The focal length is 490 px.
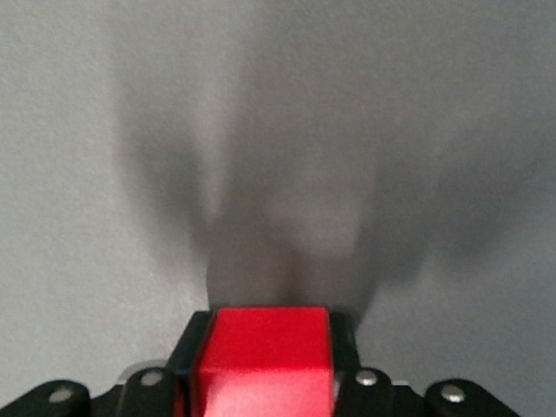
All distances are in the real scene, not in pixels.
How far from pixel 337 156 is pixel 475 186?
4.4 cm

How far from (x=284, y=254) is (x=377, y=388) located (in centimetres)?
5.4

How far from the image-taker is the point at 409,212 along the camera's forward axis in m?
0.15

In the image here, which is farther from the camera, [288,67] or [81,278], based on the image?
[81,278]

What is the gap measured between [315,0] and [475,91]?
0.173 ft

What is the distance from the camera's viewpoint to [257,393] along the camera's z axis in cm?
12.4

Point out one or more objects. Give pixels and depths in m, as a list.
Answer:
- red cube (262, 380): 0.123 m

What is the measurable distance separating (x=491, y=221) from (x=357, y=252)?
4.3 centimetres

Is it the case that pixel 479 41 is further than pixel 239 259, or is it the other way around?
pixel 239 259

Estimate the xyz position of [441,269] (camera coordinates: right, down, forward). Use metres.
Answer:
(0.052, 0.019, 0.157)

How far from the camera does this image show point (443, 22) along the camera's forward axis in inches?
5.18

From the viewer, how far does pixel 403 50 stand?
13.4 cm

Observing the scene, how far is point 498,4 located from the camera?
0.424ft

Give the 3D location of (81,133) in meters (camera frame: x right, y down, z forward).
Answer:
(-0.058, -0.022, 0.145)

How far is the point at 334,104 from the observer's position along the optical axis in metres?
0.14

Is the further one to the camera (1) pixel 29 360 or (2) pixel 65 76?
(1) pixel 29 360

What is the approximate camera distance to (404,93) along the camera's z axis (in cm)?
13.8

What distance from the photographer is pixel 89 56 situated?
13.7 cm
